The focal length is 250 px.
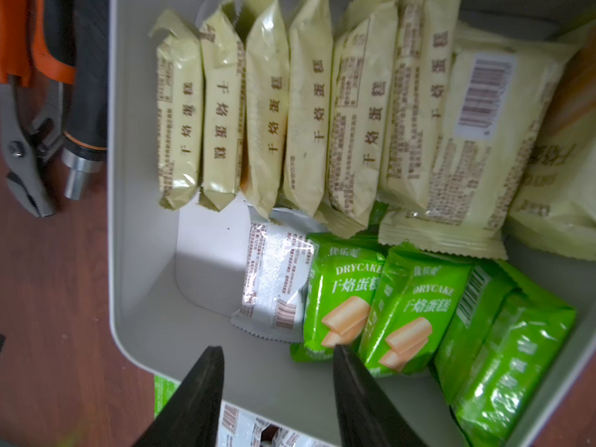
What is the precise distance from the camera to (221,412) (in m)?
0.186

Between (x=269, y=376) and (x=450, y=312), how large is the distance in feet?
0.328

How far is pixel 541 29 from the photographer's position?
11.8cm

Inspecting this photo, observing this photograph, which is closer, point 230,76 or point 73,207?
point 230,76

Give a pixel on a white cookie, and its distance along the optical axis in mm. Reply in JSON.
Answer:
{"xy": [275, 279], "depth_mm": 160}

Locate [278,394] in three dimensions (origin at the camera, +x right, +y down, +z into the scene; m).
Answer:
(-0.011, 0.083, 0.131)

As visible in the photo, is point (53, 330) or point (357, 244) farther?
point (53, 330)

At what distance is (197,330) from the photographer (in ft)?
0.515

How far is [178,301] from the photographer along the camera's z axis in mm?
172

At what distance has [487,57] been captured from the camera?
0.095 m

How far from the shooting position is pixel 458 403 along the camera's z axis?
0.117m

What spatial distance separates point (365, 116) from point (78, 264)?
23.1 cm

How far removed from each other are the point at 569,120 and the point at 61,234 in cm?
29.9

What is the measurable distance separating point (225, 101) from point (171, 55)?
0.093 ft

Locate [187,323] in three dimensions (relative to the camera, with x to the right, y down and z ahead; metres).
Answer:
(-0.072, 0.061, 0.159)

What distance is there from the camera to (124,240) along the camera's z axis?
4.80 inches

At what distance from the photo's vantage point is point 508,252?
123 mm
